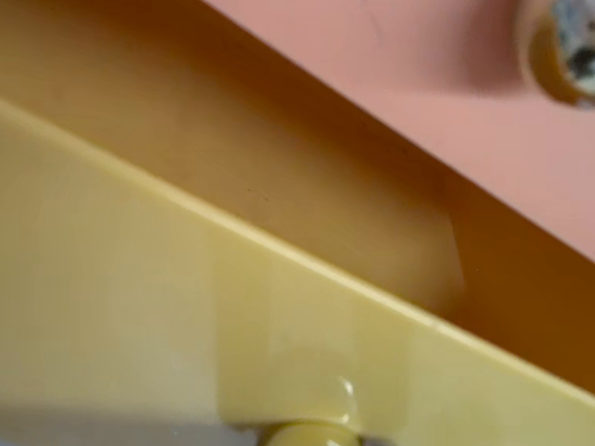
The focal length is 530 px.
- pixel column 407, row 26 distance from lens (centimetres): 8
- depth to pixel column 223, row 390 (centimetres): 8
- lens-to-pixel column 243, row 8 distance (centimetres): 8
